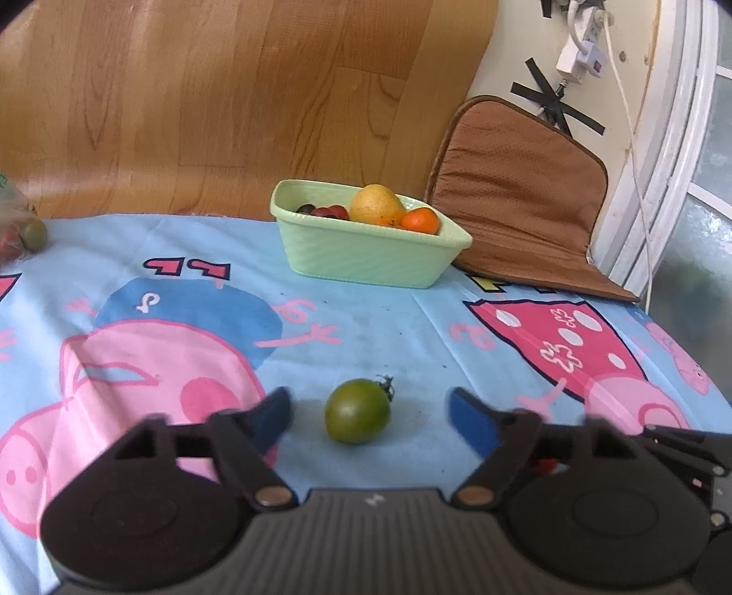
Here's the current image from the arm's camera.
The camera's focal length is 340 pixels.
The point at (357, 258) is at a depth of 26 centimeters.
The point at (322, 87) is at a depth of 33 centimeters.
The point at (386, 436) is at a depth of 16 centimeters.
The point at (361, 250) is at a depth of 25 centimeters.
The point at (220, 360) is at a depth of 17 centimeters.
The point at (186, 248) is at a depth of 26 centimeters.
